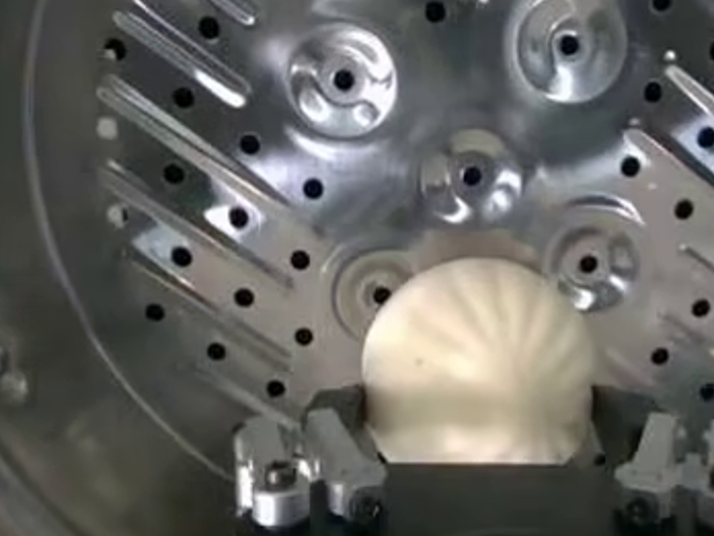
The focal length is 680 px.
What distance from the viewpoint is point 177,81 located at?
220mm

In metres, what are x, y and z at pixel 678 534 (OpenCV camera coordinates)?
(0.068, 0.057, 0.138)

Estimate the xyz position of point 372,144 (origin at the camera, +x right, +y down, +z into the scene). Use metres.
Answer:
(0.005, -0.040, 0.219)

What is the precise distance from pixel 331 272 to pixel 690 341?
126mm

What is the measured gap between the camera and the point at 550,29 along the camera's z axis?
19.9 cm

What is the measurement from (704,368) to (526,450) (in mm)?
71

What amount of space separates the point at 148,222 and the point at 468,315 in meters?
0.111

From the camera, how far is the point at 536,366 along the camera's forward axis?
22.0 centimetres

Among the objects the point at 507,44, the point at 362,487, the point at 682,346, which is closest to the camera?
the point at 362,487

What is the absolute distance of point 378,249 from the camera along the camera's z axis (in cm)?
22.9

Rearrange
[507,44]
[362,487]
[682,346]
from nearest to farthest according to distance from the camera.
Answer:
1. [362,487]
2. [507,44]
3. [682,346]

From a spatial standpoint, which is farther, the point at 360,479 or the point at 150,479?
the point at 150,479

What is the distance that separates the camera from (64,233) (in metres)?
0.236

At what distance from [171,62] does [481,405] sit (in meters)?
0.146

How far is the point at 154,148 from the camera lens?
229mm

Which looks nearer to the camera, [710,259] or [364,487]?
[364,487]

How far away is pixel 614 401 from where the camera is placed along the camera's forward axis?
20.7 cm

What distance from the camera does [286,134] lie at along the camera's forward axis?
0.726 ft

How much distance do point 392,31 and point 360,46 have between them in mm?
11

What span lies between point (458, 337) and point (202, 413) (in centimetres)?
9.7

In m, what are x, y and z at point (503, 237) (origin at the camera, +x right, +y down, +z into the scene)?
(0.049, -0.010, 0.222)

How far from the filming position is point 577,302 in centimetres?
22.6
